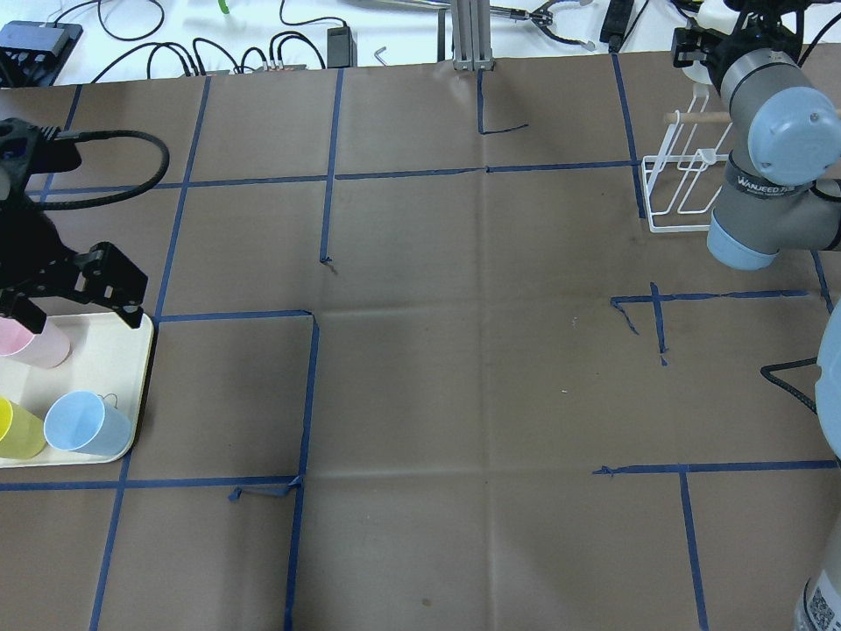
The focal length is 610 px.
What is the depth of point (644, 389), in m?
0.82
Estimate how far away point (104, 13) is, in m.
1.30
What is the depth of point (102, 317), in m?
0.91
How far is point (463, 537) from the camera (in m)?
0.76
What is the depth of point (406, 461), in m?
0.80
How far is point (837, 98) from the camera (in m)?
1.00
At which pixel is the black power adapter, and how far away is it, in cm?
(341, 46), 121.0 cm
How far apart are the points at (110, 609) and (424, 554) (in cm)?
38.6
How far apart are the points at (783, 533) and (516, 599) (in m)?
0.33
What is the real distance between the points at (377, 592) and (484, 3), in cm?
85.5
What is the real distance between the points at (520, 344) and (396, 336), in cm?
17.7
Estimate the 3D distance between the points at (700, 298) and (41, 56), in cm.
134.0
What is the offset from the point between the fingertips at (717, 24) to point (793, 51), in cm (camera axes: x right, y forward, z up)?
1.5, -15.3, -10.0
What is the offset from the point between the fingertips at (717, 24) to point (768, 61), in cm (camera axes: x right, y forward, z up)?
-2.5, -18.5, -12.3
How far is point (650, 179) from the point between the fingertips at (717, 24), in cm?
22.4
